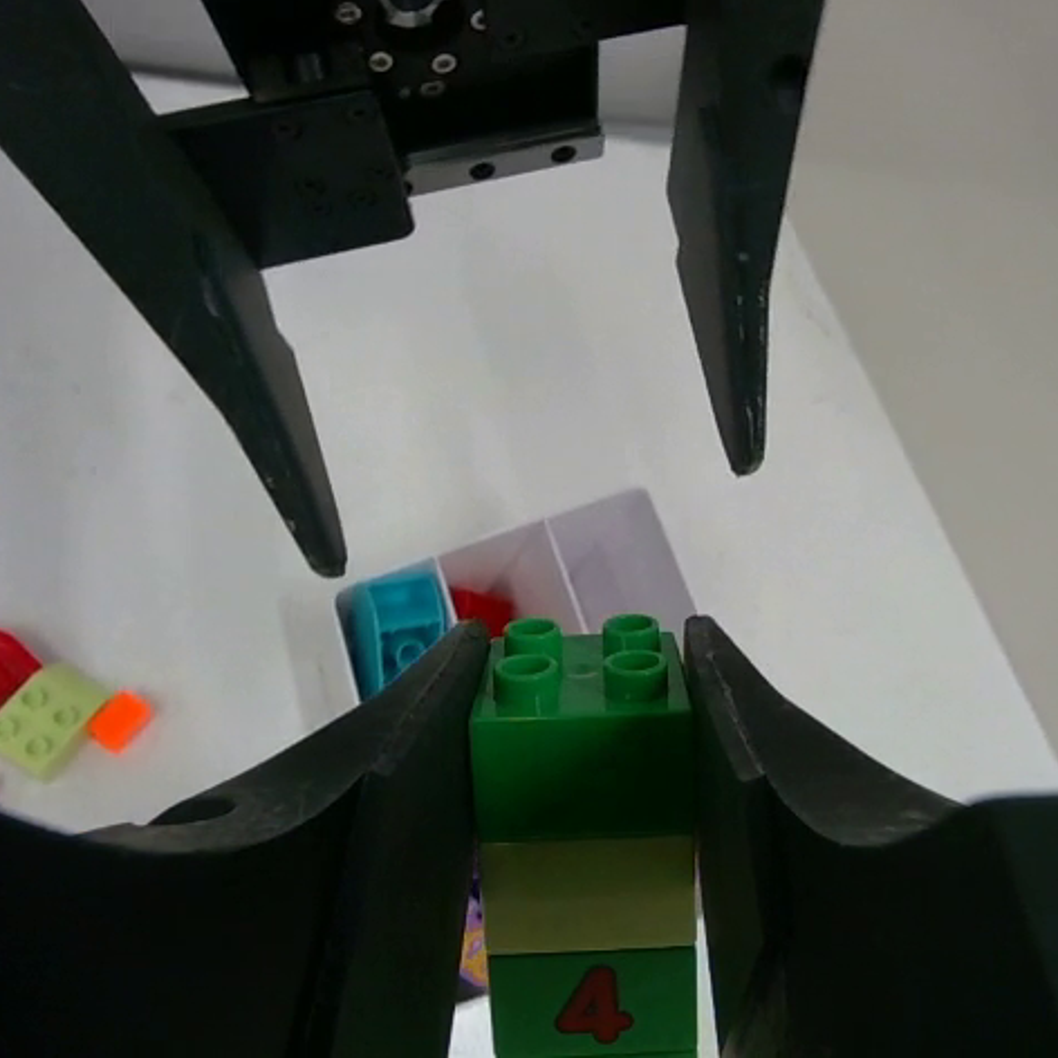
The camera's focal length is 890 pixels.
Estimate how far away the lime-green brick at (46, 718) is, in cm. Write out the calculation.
Physical size ≈ 3.5 cm
Opposite edges: (13, 697), (81, 741)
Size in pixels = sqrt((81 - 13)^2 + (741 - 697)^2) = 81 px
Depth = focal length * physical size / size in pixels = 890 * 3.5 / 81 = 38.5 cm
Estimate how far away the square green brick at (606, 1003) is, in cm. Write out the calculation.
Physical size ≈ 3.2 cm
Opposite edges: (491, 1009), (697, 999)
Size in pixels = sqrt((697 - 491)^2 + (1009 - 999)^2) = 206 px
Depth = focal length * physical size / size in pixels = 890 * 3.2 / 206 = 13.8 cm
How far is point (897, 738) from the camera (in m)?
0.58
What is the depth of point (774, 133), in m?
0.17
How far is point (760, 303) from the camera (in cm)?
18.1
